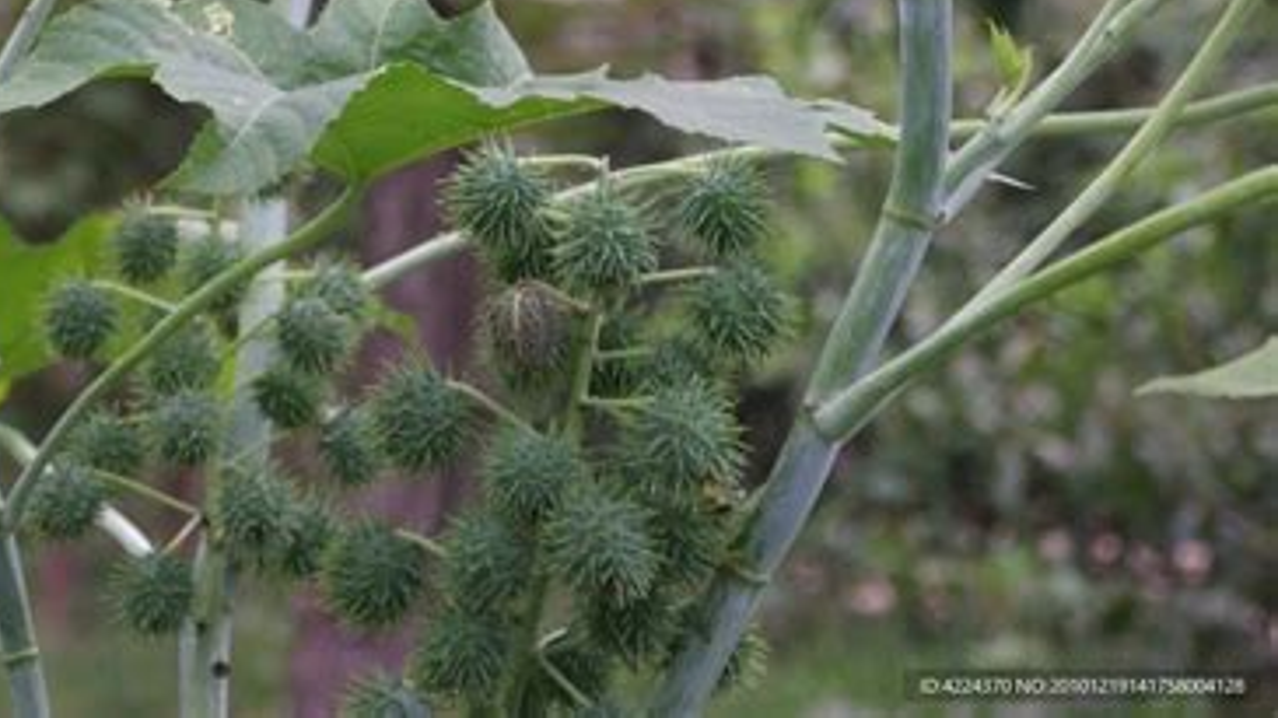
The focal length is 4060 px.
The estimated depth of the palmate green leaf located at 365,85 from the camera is 833 millimetres.
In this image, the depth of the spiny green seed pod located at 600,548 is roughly 869 millimetres.
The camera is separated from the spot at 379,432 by 929 millimetres.
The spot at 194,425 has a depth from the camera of 962 millimetres.
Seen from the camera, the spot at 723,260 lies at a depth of 913 millimetres.
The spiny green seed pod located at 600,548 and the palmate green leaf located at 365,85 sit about 116 millimetres from each other.
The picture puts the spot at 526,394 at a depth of 908 millimetres.
